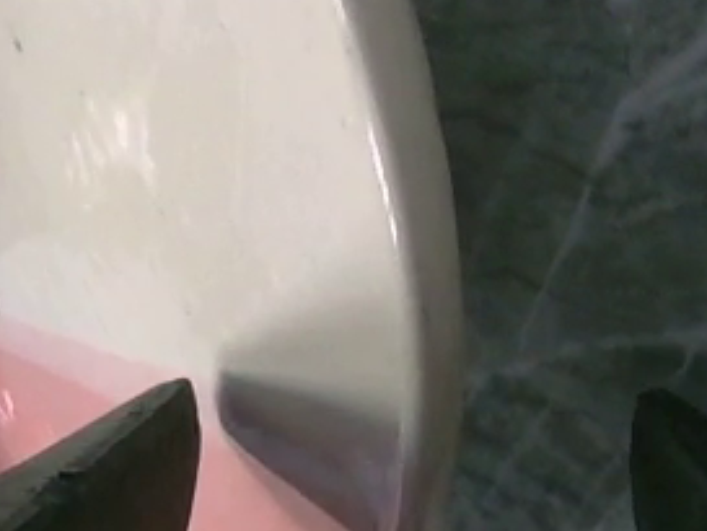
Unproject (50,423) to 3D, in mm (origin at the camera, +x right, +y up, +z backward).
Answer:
(-65, -34, -225)

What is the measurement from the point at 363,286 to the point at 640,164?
0.046 meters

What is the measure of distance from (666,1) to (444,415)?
2.35 inches

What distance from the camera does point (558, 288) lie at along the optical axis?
15.6 centimetres

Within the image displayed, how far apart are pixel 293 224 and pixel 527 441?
0.231 feet

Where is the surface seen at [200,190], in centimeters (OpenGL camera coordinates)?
(-2.1, 1.0, -14.4)

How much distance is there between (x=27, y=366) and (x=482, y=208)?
4.43 inches

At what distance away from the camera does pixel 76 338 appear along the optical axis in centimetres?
19.8

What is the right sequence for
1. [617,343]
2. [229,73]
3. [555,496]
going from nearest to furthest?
[229,73], [617,343], [555,496]

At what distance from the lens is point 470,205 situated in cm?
16.7

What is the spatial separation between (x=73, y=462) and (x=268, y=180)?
40 mm

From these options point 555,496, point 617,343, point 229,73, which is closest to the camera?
point 229,73

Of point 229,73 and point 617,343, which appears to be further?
point 617,343

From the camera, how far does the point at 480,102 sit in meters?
0.158

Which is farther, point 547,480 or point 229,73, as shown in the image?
point 547,480

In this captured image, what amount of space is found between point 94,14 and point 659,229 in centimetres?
8.7

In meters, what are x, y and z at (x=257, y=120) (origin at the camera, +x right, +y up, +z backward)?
(-0.011, 0.018, -0.125)

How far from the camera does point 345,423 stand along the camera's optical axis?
0.427ft

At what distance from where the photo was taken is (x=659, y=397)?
13.2 centimetres

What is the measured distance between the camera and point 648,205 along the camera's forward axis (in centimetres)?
13.7

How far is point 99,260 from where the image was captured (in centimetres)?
17.8

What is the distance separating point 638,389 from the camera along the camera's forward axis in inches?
5.87
